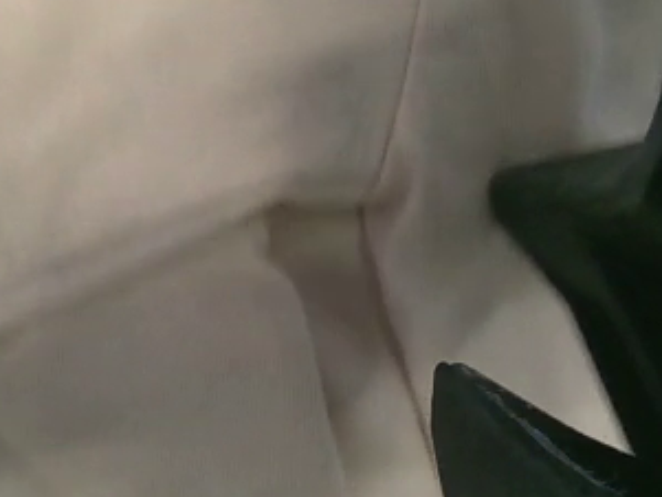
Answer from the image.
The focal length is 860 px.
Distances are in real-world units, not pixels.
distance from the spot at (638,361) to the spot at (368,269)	5.2 centimetres
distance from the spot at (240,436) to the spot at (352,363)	2.6 centimetres
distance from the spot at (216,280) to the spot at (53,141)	3.9 centimetres
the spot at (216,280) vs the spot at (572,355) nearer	the spot at (216,280)
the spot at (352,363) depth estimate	17.0 centimetres
